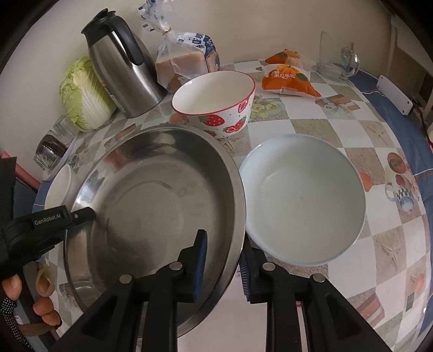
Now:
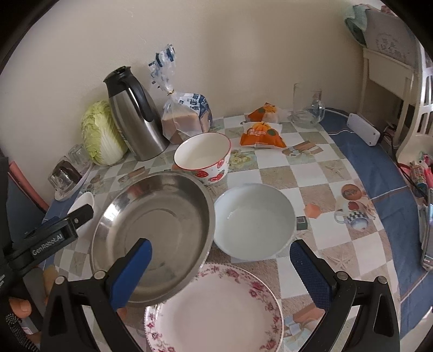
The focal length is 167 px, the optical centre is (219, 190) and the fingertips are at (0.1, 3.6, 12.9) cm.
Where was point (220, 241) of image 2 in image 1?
[252, 226]
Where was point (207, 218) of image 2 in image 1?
[225, 192]
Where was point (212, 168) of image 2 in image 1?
[231, 111]
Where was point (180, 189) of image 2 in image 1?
[179, 150]
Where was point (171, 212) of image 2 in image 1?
[165, 185]
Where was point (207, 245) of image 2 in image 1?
[237, 239]
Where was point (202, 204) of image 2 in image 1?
[211, 169]
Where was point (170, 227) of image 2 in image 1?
[166, 207]
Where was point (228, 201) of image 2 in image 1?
[261, 160]
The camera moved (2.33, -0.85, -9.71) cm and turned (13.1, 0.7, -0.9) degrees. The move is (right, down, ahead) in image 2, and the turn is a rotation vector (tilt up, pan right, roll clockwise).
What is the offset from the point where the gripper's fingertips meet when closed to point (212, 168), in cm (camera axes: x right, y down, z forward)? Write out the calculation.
Same point in image 1: (231, 111)
Lens distortion: small
Without the rotation = (231, 111) rotated by (-13.1, -0.7, 0.9) degrees = (229, 154)
Shift in x = 229 − 212 = 17 px
Pixels from centre = 229 − 219 = 10 px
Depth = (focal length × move right − pixels from centre × move ahead) ÷ shift = (167 × 2.33 − 10 × (-9.71)) ÷ 17 = (389.11 − (-97.1)) ÷ 17 = 486.21 ÷ 17 = 28.6 cm
Right of the camera = (x − centre x) × depth ÷ focal length = (212 − 219) × 28.6 ÷ 167 = -1.2 cm
Down from the camera = (y − centre y) × depth ÷ focal length = (168 − 190) × 28.6 ÷ 167 = -3.8 cm
From the fingertips = (right, down, depth) − fingertips = (-1.2, -3.8, 28.6) − (0.1, 3.6, 12.9) = (-1.3, -7.4, 15.7) cm
If I closed now, would that point be between the fingertips? no
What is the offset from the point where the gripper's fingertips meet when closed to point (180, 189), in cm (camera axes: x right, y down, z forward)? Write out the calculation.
Same point in image 1: (179, 150)
Lens distortion: small
Without the rotation = (179, 150) rotated by (-13.1, -0.7, 0.9) degrees = (178, 188)
Shift in x = 178 − 180 = -2 px, too small to triangulate
Depth ≈ 28.0 cm
Right of the camera ≈ -6.7 cm
Down from the camera ≈ -0.2 cm
From the fingertips = (right, down, depth) − fingertips = (-6.7, -0.2, 28.0) − (0.1, 3.6, 12.9) = (-6.8, -3.8, 15.1) cm
If I closed now, would that point be between the fingertips? no
